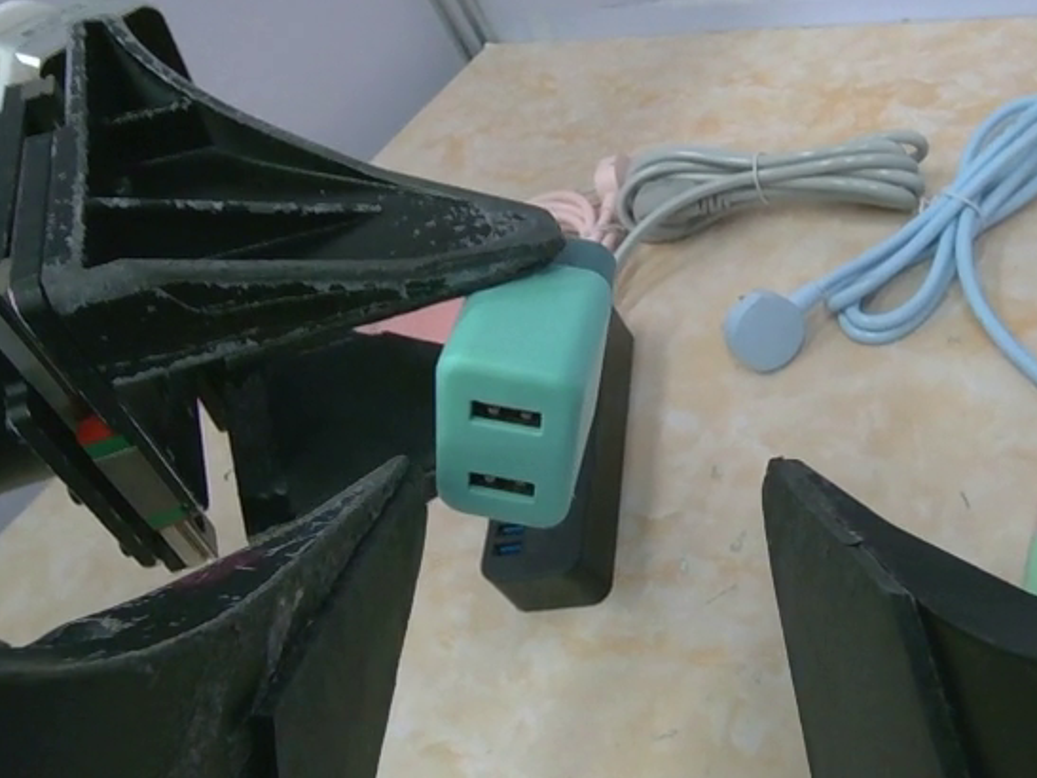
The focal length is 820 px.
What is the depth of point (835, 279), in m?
0.390
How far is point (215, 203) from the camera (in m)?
0.144
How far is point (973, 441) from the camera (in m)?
0.332
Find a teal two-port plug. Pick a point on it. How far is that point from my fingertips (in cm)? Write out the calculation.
Where the fingertips would meet: at (600, 475), depth ≈ 14.9 cm
Teal two-port plug: at (524, 351), depth ≈ 14.1 cm
Ahead = object depth − fingertip depth = 14.1 − 14.9 = -0.8 cm
Right of the fingertips ≈ -1.3 cm
Down from the fingertips ≈ -2.2 cm
Distance = √(ahead² + right² + down²) = √((-0.8)² + (-1.3)² + (-2.2)²) = 2.7 cm
